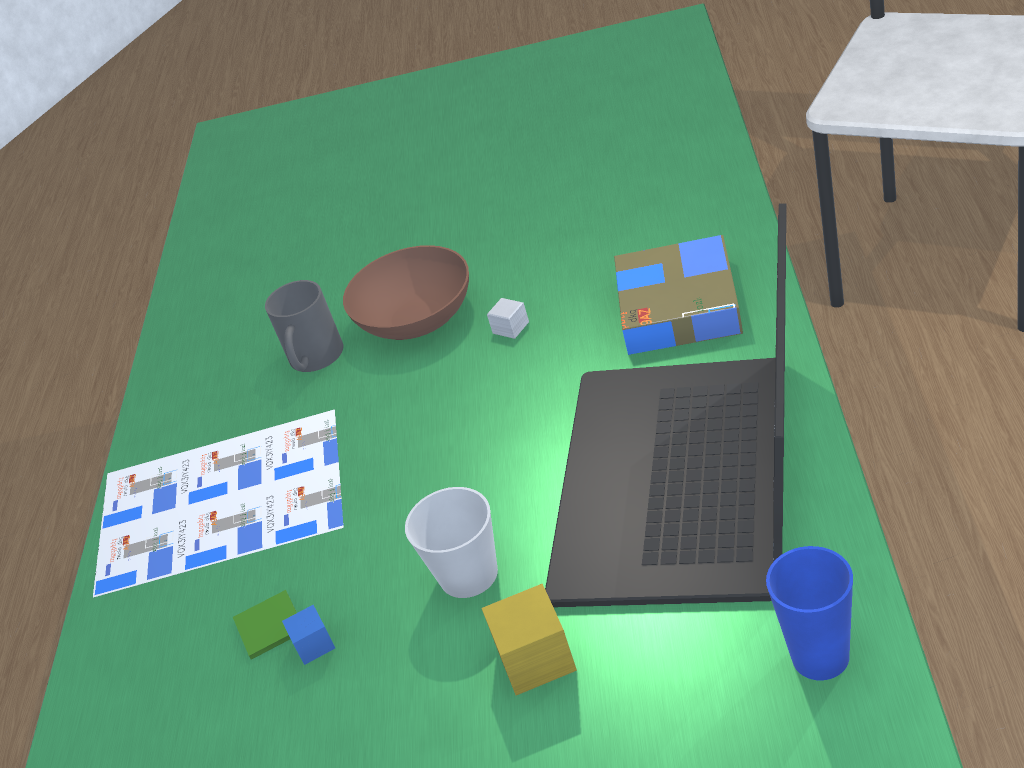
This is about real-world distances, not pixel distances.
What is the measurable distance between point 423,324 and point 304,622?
46.0 cm

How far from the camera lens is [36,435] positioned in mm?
3218

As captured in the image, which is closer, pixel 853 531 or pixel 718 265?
pixel 853 531

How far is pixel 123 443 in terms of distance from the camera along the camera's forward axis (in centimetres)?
176.3

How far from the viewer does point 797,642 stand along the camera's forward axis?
1.222m

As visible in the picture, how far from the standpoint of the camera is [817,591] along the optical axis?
125.8cm

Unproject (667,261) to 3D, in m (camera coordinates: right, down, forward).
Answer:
(0.193, -0.152, 1.713)

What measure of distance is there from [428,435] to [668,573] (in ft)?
1.267

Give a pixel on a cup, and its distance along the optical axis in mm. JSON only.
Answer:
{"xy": [810, 589], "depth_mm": 1258}

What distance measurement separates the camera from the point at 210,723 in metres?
1.386

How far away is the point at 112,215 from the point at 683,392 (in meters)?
2.747

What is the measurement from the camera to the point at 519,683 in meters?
1.314

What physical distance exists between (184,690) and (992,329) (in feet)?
6.200

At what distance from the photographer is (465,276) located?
5.880 feet

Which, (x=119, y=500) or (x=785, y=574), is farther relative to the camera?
(x=119, y=500)

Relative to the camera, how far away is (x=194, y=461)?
1.702 m

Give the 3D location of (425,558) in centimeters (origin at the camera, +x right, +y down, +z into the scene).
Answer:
(-8.7, 17.6, 138.9)

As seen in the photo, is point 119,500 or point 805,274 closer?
point 119,500
